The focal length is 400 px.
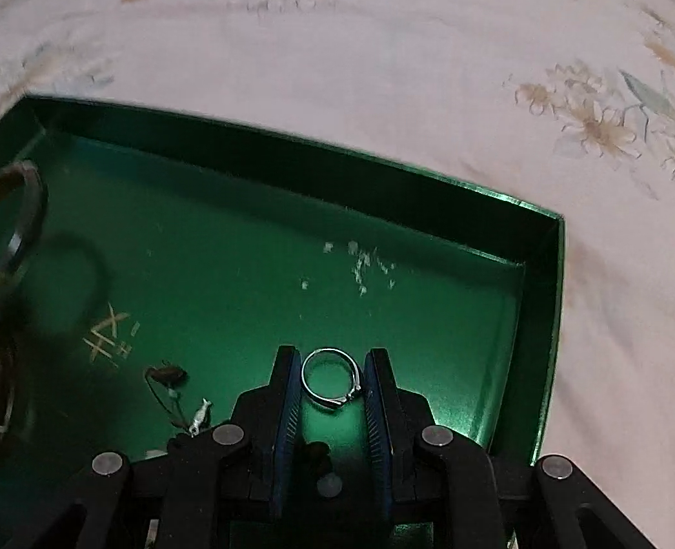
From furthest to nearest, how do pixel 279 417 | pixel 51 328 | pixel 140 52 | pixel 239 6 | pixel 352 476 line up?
1. pixel 239 6
2. pixel 140 52
3. pixel 51 328
4. pixel 352 476
5. pixel 279 417

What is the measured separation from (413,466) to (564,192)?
0.485 feet

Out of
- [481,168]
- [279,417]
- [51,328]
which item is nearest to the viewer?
[279,417]

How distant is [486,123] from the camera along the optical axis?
0.610ft

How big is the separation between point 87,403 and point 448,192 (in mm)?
153

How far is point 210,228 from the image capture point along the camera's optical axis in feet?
0.519

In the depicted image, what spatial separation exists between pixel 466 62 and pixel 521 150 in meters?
0.082

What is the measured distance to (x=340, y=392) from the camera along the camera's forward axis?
4.94 inches

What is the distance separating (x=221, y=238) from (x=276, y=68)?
4.82 inches

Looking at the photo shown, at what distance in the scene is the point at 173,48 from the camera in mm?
234

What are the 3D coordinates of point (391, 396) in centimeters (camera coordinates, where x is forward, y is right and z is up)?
(9.6, 1.3, -3.1)

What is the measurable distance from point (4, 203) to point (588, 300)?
301 millimetres

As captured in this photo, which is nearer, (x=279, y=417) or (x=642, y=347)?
(x=279, y=417)

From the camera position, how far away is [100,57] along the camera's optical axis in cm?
24.2

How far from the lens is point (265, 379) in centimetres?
12.9

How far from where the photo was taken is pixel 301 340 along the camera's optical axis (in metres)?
0.136

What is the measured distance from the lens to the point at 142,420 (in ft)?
0.392

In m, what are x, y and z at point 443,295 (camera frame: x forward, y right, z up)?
(0.143, 0.039, -0.008)

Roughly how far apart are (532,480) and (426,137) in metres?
0.157

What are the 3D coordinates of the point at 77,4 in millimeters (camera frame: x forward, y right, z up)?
(332, -327, 334)

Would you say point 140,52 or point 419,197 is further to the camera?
point 140,52

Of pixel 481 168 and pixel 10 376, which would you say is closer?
pixel 10 376

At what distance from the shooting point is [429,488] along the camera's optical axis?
0.070 meters
